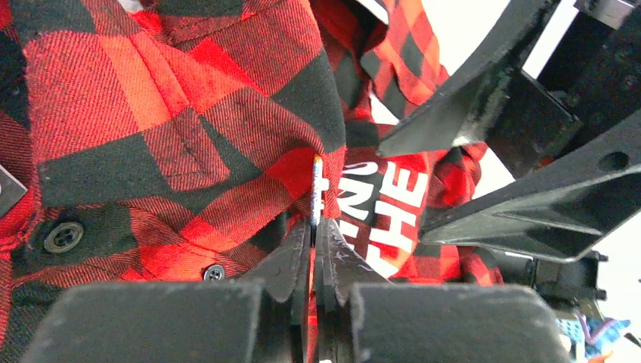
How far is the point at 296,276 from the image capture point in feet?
0.264

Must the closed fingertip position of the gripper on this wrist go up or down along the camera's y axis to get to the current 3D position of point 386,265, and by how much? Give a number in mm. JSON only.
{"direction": "down", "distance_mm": 36}

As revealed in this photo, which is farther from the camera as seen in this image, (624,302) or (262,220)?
(624,302)

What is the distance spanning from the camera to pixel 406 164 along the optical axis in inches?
9.44

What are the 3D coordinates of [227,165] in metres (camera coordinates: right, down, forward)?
(-0.040, -0.008, 0.136)

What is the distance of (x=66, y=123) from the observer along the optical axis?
101 millimetres

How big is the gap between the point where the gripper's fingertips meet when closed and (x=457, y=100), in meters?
0.104

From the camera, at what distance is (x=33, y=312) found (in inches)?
4.73

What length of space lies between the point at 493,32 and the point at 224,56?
138mm

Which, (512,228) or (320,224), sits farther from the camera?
(512,228)

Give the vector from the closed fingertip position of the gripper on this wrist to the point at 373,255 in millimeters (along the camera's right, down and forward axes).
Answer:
(37, 29, 69)

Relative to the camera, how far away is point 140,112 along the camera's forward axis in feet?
0.372

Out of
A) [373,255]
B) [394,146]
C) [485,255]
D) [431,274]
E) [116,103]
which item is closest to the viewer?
[116,103]

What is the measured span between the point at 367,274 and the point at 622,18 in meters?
0.159

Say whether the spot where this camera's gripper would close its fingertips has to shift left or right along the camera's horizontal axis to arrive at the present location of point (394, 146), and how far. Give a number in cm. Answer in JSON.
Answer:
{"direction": "right", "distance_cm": 4.5}

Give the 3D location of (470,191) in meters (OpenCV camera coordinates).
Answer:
(0.178, 0.008, 0.388)

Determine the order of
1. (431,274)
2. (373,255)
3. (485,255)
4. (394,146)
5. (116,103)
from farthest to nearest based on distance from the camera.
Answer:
1. (485,255)
2. (431,274)
3. (373,255)
4. (394,146)
5. (116,103)

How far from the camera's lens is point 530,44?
0.528 ft

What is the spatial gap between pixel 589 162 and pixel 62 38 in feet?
0.613

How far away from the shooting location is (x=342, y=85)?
10.71 inches

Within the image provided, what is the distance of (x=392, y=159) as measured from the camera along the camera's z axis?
0.234 meters

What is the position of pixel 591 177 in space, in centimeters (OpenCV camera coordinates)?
(10.0, -0.3, 11.9)

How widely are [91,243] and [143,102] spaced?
60 mm

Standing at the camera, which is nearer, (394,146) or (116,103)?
(116,103)

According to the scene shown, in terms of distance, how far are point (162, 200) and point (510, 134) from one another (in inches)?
7.48

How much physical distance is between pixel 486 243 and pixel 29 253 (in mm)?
191

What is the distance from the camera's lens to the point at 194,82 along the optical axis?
0.417 feet
